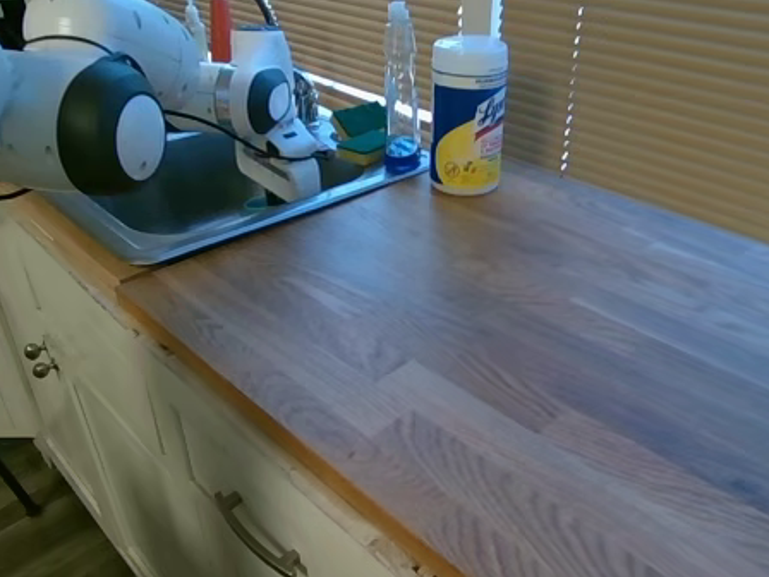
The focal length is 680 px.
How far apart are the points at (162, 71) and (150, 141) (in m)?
0.14
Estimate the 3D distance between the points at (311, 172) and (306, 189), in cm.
2.6
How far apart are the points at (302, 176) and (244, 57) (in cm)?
18.1
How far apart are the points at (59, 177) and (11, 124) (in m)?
0.05
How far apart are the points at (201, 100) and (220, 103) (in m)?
0.03
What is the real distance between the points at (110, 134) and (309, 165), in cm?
50.4
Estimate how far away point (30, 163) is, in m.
0.52
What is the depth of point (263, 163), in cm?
106.9
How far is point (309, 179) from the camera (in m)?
1.00
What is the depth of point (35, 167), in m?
0.52
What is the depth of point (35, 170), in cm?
52.1
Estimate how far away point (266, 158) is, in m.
1.03
